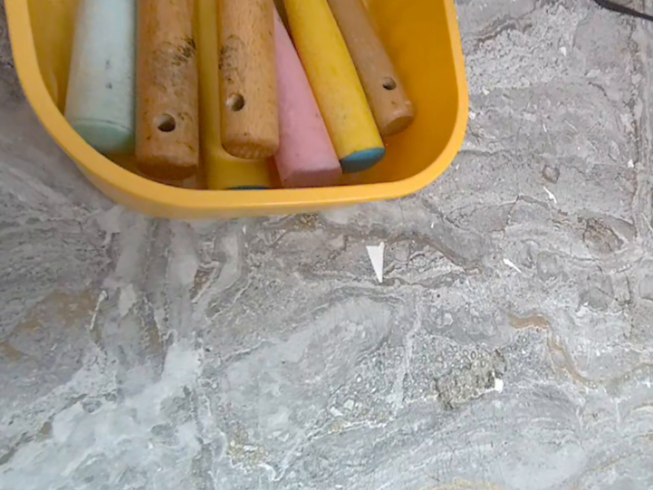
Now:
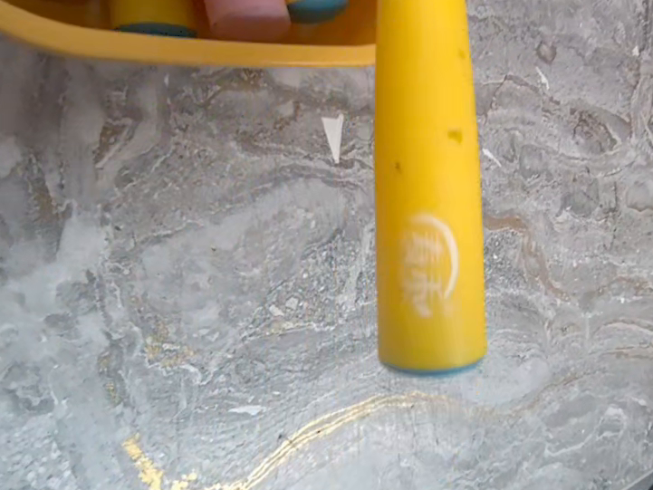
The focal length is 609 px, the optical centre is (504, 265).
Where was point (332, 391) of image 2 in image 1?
[387, 483]
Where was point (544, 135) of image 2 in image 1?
[557, 242]
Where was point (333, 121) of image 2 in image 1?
[376, 248]
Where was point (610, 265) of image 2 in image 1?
[632, 353]
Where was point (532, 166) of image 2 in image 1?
[548, 269]
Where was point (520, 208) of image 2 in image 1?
[542, 307]
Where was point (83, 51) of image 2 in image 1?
[194, 208]
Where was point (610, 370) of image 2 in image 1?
[646, 453]
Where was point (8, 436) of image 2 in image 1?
out of view
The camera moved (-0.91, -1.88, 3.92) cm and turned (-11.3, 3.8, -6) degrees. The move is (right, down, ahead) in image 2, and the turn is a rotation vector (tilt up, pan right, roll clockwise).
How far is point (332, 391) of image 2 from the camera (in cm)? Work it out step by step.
Match in image 1: (387, 483)
Lens distortion: small, but non-square pixels can throw off triangulation
Depth ≈ 26.3 cm
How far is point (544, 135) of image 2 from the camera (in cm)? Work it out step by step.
Match in image 1: (557, 242)
Lens distortion: small, but non-square pixels can throw off triangulation
Depth ≈ 32.9 cm
